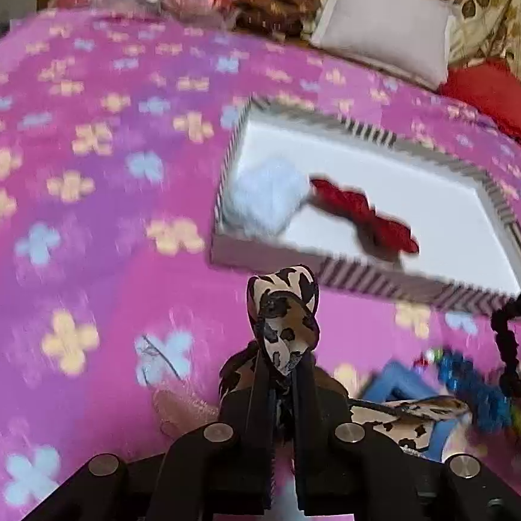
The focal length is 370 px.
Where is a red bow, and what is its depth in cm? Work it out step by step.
Position in the image: (350, 204)
Edge pixels: (310, 177), (418, 252)
Apparent span = sqrt((418 - 310)**2 + (252 - 177)**2) = 131 px
Real span ~ 11.1 cm
Distance = focal length * real span / apparent span = 370 * 11.1 / 131 = 31.4 cm
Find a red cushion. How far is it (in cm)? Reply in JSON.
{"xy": [487, 85], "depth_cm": 79.8}
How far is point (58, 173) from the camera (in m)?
0.284
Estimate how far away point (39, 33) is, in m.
0.452
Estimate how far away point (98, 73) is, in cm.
42.6
